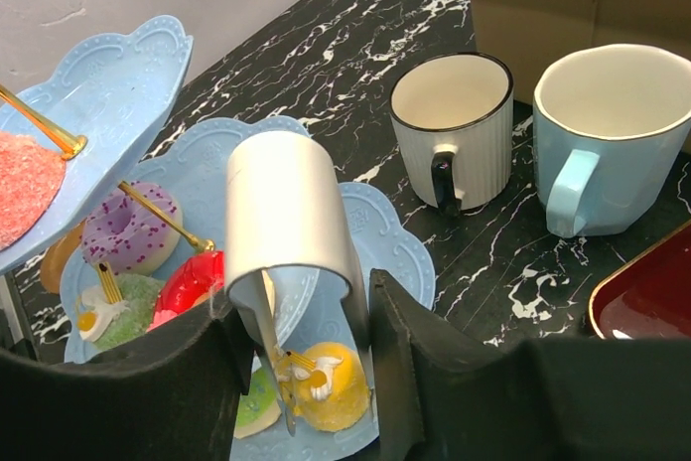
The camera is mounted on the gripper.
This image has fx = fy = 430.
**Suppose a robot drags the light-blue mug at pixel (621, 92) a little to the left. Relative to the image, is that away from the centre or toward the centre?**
toward the centre

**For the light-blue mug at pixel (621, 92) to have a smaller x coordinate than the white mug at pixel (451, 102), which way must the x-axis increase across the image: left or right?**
left

